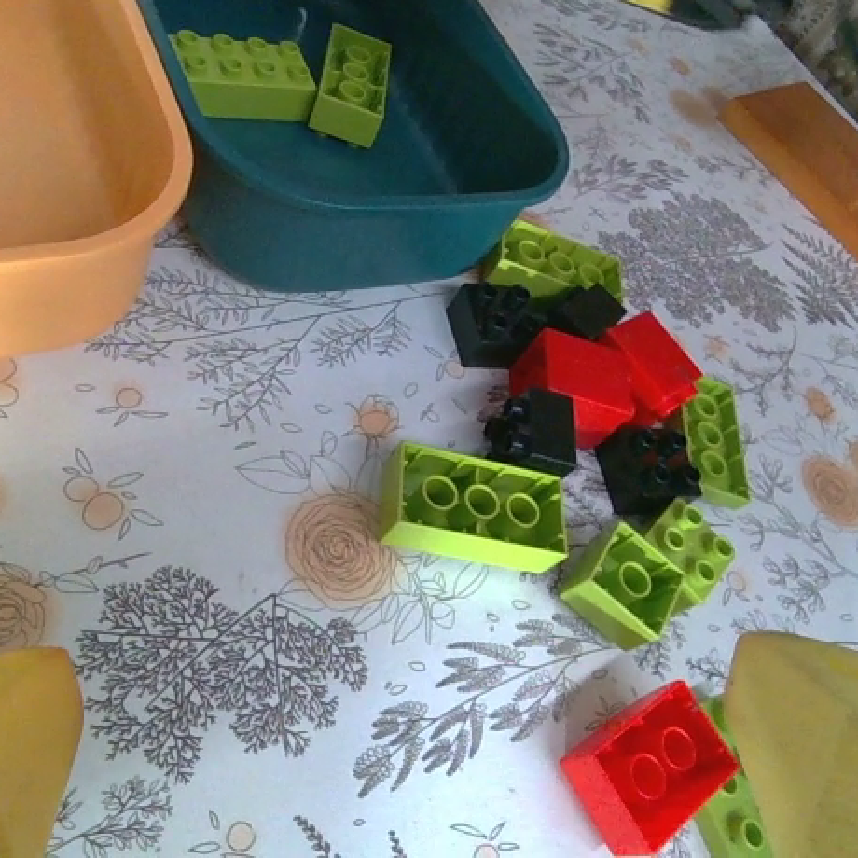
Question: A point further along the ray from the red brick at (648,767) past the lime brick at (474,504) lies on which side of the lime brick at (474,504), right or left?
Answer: left

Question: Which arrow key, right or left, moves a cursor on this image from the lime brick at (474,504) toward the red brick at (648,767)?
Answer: right

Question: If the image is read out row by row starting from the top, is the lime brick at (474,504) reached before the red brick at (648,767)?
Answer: yes

